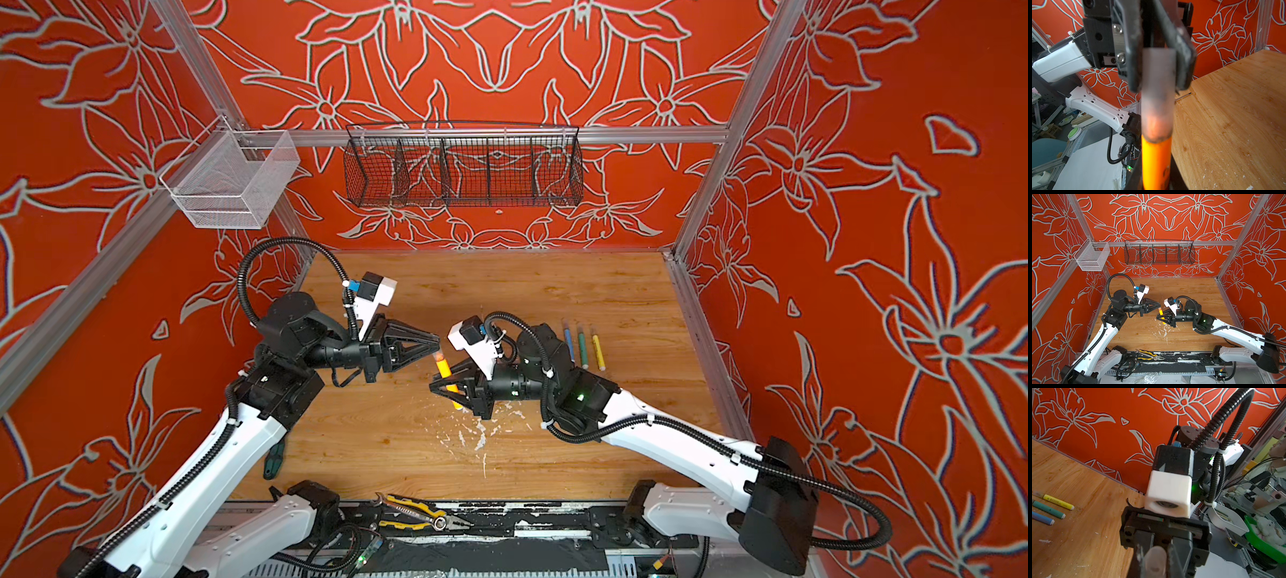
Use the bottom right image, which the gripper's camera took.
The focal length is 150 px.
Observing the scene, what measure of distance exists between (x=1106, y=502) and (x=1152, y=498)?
0.57 metres

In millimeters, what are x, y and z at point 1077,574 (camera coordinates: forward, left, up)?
(407, 207, -215)

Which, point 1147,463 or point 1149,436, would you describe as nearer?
point 1149,436

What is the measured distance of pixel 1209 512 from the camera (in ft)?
3.13

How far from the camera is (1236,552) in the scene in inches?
33.24

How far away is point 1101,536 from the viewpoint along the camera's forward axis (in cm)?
51.4

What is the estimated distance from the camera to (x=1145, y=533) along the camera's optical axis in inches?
6.34

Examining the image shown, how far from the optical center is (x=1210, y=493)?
0.26 m

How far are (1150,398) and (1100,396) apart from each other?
225mm

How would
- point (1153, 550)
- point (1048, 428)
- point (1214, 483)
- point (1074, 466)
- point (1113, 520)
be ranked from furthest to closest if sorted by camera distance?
point (1048, 428), point (1074, 466), point (1113, 520), point (1214, 483), point (1153, 550)

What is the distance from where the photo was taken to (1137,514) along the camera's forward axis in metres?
0.18

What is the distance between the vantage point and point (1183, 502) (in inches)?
4.14

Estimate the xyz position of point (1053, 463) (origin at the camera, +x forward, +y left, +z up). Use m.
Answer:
(0.628, 0.446, 0.077)

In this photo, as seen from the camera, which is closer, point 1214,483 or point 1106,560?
point 1214,483

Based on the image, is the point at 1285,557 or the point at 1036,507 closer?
the point at 1036,507

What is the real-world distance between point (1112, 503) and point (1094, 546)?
0.627ft

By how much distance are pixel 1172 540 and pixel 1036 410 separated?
2.906 ft

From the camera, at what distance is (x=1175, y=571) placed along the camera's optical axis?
7.4 centimetres

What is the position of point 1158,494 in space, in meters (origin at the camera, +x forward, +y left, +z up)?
(0.106, 0.000, -0.007)

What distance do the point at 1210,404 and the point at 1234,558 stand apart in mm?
680

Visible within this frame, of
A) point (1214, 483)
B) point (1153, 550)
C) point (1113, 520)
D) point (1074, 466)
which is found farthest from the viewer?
point (1074, 466)

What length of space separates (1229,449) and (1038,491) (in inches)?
23.99

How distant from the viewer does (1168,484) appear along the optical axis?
109 mm
